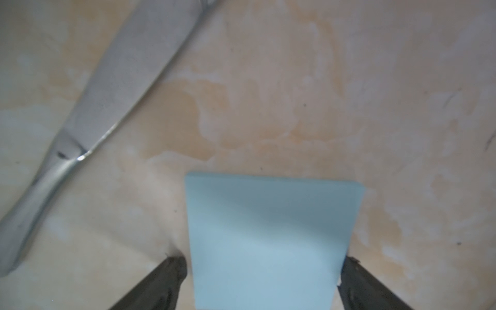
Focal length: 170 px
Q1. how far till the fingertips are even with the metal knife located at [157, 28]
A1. 0.010m.

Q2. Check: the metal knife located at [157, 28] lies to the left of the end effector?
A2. Yes.

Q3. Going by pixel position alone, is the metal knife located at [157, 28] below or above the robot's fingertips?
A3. Above.

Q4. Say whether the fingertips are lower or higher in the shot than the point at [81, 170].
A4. Lower.

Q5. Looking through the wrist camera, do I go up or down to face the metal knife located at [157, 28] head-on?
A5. Up.

